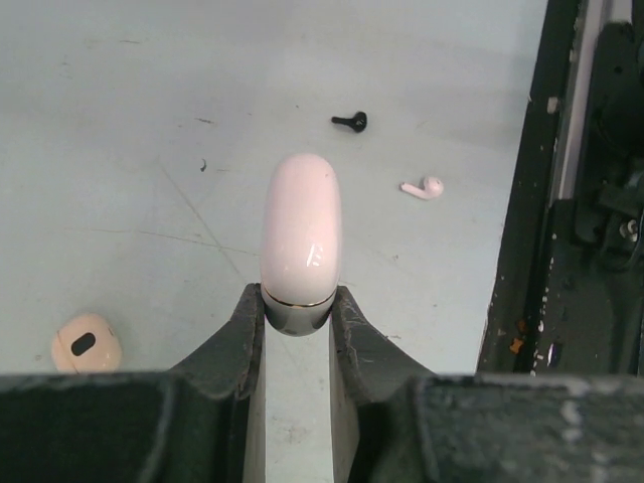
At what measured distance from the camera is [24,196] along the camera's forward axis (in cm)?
39.0

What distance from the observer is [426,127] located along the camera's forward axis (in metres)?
0.361

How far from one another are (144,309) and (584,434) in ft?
1.139

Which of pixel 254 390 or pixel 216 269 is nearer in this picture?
pixel 254 390

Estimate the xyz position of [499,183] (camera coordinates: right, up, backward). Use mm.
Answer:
(137, 45, -337)

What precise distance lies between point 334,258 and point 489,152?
276 mm

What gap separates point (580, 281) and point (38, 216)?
0.444 meters

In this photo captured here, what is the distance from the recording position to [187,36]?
43.0 centimetres

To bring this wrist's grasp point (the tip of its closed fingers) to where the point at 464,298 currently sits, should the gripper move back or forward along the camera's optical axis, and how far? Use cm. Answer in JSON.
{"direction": "forward", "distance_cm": 16.2}

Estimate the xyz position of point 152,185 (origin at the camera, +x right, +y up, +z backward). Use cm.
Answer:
(-14.9, 4.9, -37.6)

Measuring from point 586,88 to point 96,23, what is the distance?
0.481 meters

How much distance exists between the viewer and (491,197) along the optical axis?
334 mm

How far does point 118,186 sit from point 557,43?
405 millimetres

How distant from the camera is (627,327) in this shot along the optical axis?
287 mm

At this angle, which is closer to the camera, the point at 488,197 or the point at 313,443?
the point at 313,443

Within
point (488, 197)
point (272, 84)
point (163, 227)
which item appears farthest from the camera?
point (272, 84)

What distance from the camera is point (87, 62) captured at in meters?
0.438

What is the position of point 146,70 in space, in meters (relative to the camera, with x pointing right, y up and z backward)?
(-0.174, 0.169, -0.422)

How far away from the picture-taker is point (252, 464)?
0.063m

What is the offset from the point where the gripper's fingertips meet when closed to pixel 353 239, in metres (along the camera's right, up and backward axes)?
(0.030, 0.019, -0.187)

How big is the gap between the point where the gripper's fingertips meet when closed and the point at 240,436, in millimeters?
96

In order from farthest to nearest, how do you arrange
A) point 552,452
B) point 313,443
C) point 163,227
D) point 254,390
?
point 163,227 > point 313,443 > point 254,390 > point 552,452

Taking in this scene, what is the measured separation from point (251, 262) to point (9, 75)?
352 mm

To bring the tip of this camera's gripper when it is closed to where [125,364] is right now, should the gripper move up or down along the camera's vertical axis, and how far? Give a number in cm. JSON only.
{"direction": "down", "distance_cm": 7.6}

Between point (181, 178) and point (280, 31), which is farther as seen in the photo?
point (280, 31)

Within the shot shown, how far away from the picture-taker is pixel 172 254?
0.351 m

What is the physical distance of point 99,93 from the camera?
42.1 cm
